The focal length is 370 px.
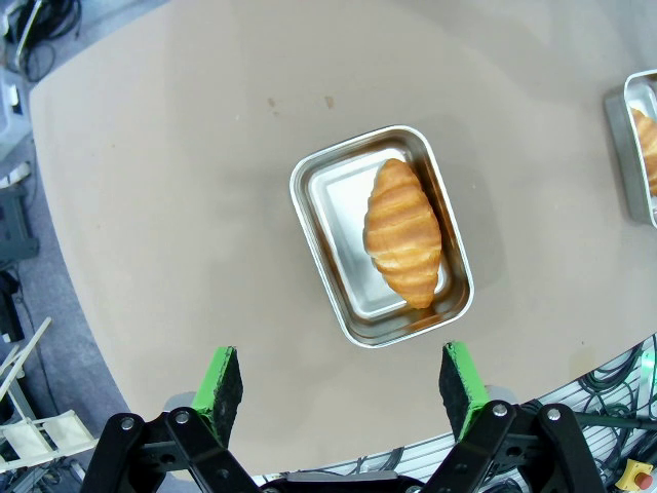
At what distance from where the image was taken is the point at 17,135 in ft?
3.851

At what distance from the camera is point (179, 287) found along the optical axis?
15.44 inches

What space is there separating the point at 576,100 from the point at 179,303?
509mm

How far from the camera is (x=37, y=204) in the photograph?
1225 millimetres

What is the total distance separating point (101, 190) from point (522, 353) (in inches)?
20.88

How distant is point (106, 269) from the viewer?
39.4 cm

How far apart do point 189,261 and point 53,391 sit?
1.680 metres

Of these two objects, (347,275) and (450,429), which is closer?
(347,275)

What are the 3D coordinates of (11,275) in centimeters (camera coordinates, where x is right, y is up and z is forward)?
(-146.9, -11.2, 128.3)

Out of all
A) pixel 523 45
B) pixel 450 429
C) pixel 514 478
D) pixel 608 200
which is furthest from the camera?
pixel 514 478

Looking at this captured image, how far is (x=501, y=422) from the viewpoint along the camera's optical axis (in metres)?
0.083

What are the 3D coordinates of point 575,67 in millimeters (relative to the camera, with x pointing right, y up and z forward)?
(284, 212, 324)

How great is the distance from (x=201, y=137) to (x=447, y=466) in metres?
0.371

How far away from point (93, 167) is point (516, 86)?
484 mm

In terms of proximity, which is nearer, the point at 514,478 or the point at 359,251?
the point at 359,251

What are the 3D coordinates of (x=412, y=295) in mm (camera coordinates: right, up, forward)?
(80, -42, 347)

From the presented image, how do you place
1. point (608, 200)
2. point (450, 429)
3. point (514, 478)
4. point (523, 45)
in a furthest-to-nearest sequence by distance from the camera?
1. point (514, 478)
2. point (450, 429)
3. point (608, 200)
4. point (523, 45)

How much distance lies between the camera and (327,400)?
1.342 ft

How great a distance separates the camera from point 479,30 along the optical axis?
0.325 meters

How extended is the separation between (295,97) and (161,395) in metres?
0.391

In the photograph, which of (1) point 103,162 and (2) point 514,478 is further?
(2) point 514,478

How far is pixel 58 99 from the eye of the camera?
1.177 feet

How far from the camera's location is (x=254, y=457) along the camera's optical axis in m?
0.432
